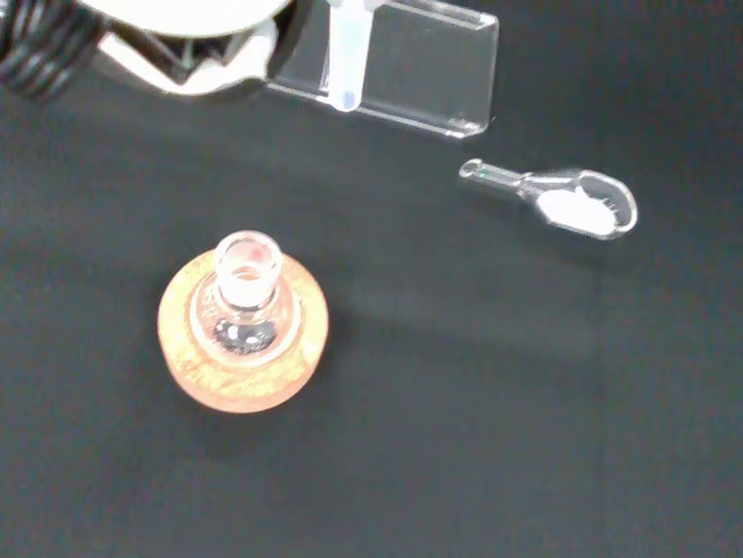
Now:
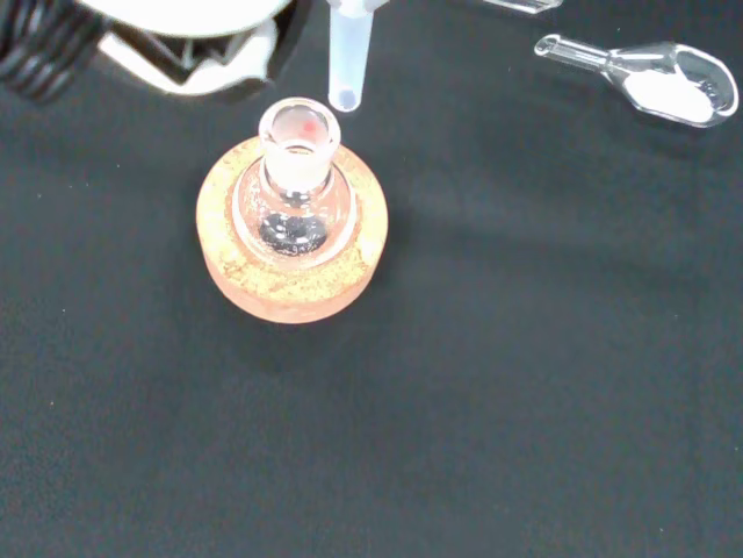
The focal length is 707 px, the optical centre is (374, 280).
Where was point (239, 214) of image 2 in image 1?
[196, 318]
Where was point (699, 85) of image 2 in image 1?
[603, 202]
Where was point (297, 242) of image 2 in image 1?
[247, 342]
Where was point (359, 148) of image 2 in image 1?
[305, 256]
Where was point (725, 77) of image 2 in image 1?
[624, 198]
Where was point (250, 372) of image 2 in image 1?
[202, 457]
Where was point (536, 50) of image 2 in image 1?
[461, 172]
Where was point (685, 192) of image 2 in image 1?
[589, 295]
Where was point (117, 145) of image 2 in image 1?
[92, 252]
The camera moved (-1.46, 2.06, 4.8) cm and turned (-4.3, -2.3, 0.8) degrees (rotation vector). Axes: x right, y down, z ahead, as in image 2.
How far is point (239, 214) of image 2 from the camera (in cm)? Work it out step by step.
Same point in image 1: (196, 318)
Lens distortion: small
Corrected for the turn = (196, 318) rotated by (4.3, 2.3, -0.8) degrees = (226, 267)
Parallax in y = 267 - 214 = 53 px
Pixels from centre = 267 - 280 = -13 px
Depth = (focal length × move down - pixels from centre × move ahead) / parallax = (707 × 2.06 - (-13) × 4.8) / 53 = (1456.42 - (-62.4)) / 53 = 1518.82 / 53 = 28.7 cm
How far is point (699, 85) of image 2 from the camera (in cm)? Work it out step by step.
Same point in image 1: (603, 202)
Lens distortion: small
Corrected for the turn = (603, 202) rotated by (4.3, 2.3, -0.8) degrees = (636, 143)
Parallax in x = 636 - 699 = -63 px
Pixels from centre = 636 - 374 = 262 px
Depth = (focal length × move right - pixels from centre × move ahead) / parallax = (707 × (-1.46) - 262 × 4.8) / (-63) = (-1032.22 - 1257.6) / (-63) = -2289.82 / (-63) = 36.3 cm
